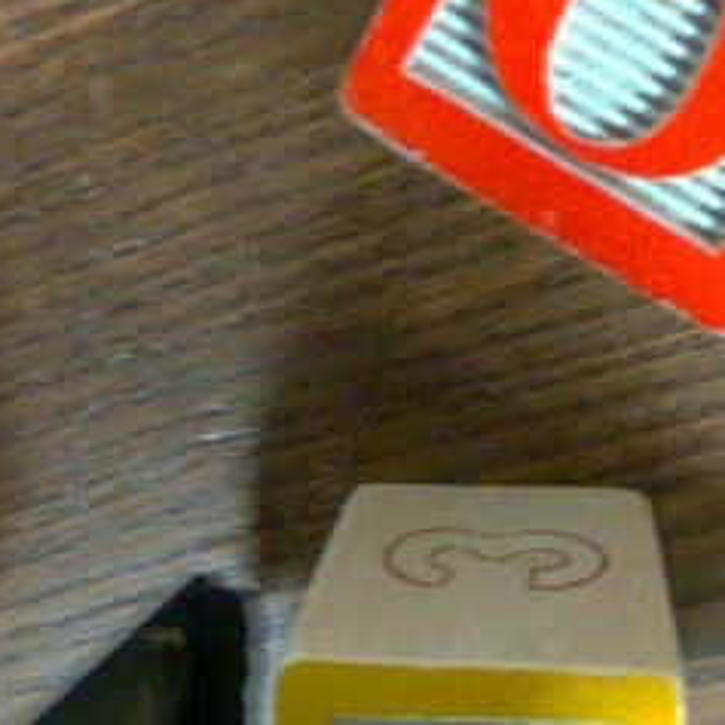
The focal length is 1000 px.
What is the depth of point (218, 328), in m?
0.098
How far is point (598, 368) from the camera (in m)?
0.096
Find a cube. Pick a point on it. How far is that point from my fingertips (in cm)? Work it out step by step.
Where the fingertips would meet: pixel (472, 625), depth ≈ 9.5 cm
Cube: pixel (484, 680), depth ≈ 6.8 cm
Forward = object depth - fingertip depth = 6.8 - 9.5 = -2.7 cm
Right of the fingertips ≈ 0.1 cm
Down from the fingertips ≈ -0.6 cm
Distance = √(forward² + right² + down²) = √((-2.7)² + 0.1² + (-0.6)²) = 2.8 cm
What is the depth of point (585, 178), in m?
0.061
